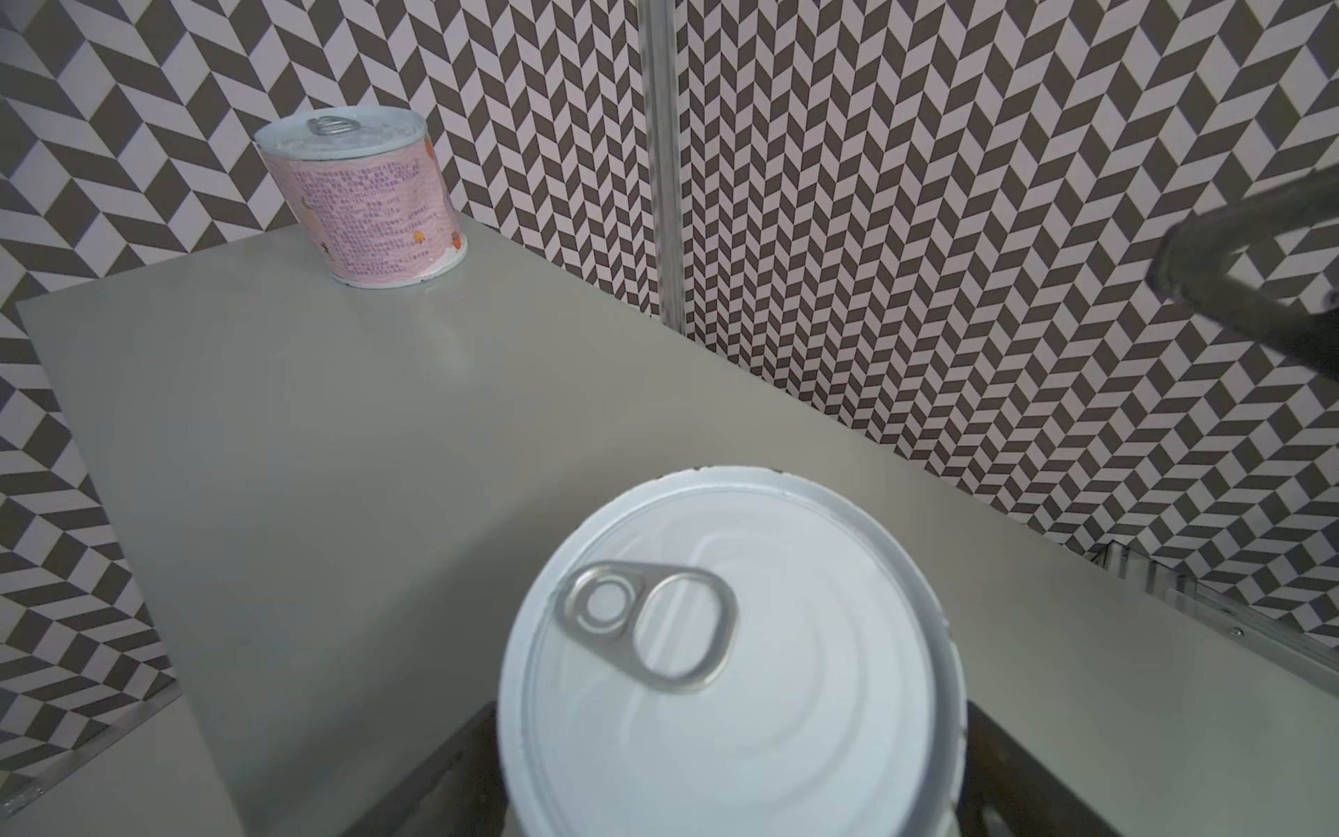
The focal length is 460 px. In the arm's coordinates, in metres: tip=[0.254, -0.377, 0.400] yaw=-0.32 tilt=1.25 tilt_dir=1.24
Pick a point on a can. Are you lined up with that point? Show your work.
Can: pixel (732, 690)
Spot straight below the gripper: (715, 725)
Offset right in the picture ≈ 0.002 m
Offset up in the picture ≈ -0.003 m
Picture right, in the arm's axes = (cos(yaw), sin(yaw)) = (cos(-0.32), sin(-0.32)) = (0.949, -0.315)
Picture up, in the arm's axes = (-sin(yaw), cos(yaw)) = (0.315, 0.949)
Move = offset right × picture right + offset up × picture up = 0.002 × (0.949, -0.315) + (-0.003) × (0.315, 0.949) = (0.001, -0.003) m
Goal = tip + move = (0.254, -0.377) + (0.001, -0.003) = (0.255, -0.380) m
Length of the move = √(0.001² + (-0.003)²) = 0.003 m
Lined up (within 0.02 m)? 0.003 < 0.02, so yes
